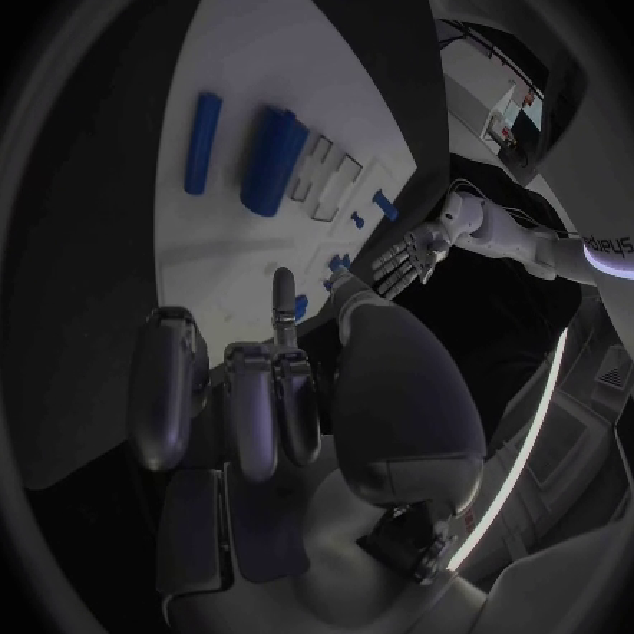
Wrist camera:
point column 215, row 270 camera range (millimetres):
157
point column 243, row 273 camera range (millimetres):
189
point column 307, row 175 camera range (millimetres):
157
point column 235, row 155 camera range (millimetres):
112
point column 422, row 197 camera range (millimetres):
440
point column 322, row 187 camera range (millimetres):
174
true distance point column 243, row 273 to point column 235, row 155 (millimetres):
96
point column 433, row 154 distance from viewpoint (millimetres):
308
